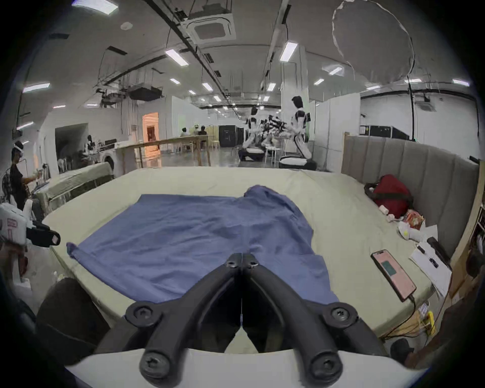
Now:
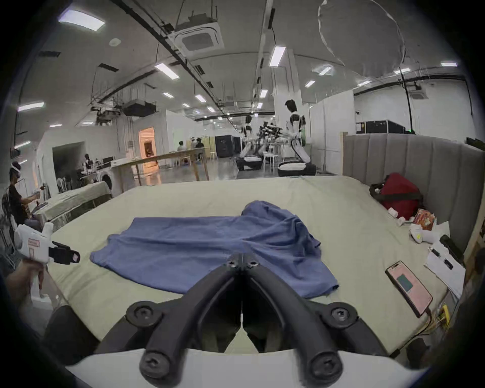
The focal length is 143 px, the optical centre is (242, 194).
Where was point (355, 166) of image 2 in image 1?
[353, 165]
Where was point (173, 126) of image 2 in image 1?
[178, 112]
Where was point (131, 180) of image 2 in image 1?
[133, 163]
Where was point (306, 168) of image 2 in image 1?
[307, 163]
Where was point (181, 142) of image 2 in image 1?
[184, 129]
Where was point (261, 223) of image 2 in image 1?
[262, 204]
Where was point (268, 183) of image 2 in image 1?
[270, 171]
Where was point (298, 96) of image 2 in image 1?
[306, 93]
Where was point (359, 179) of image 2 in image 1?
[356, 178]
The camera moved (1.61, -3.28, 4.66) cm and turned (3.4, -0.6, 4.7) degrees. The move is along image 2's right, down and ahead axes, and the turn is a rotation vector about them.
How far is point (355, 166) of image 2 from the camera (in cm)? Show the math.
In image 1: (353, 165)
Lens distortion: too large to triangulate
Depth ≈ 82.3 cm
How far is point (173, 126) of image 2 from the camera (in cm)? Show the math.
In image 1: (178, 112)
Lens distortion: too large to triangulate
Depth ≈ 634.0 cm
